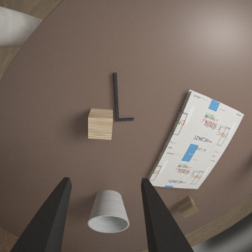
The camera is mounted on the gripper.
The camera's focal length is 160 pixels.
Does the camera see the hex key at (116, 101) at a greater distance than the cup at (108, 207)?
no
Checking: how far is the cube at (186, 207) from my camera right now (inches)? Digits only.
14.3
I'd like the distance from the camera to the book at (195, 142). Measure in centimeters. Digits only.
28.7
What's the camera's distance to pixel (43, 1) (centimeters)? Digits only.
78.1
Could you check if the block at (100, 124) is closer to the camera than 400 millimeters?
yes
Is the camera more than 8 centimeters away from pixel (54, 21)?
yes
